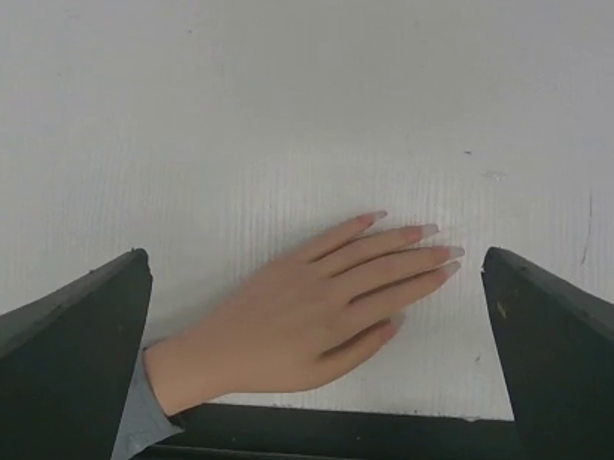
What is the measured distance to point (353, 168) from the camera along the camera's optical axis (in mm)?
397

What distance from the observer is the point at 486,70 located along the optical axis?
389mm

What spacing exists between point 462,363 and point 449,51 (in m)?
0.214

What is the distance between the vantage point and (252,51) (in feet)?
1.305

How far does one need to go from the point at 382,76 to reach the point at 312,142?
0.066 meters

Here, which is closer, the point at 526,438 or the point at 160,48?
the point at 526,438

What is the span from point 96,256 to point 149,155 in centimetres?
8.0

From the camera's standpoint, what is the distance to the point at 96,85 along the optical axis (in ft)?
1.328

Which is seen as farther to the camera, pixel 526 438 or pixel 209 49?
pixel 209 49

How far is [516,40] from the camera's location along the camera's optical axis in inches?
15.25

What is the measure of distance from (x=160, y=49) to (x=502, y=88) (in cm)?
23.9

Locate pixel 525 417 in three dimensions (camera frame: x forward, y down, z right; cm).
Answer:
(12.1, 3.9, 4.5)

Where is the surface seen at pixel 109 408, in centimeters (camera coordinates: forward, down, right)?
(12.4, 3.7, -4.1)

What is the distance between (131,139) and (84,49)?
7.3 centimetres

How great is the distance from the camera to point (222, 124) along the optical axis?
0.401 metres

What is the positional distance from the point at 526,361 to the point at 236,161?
0.307 meters

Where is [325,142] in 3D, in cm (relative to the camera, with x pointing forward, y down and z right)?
(39.7, -6.1, 1.3)

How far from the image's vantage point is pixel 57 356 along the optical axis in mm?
100

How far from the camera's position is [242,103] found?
1.311 ft

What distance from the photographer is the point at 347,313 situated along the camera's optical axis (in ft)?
1.216
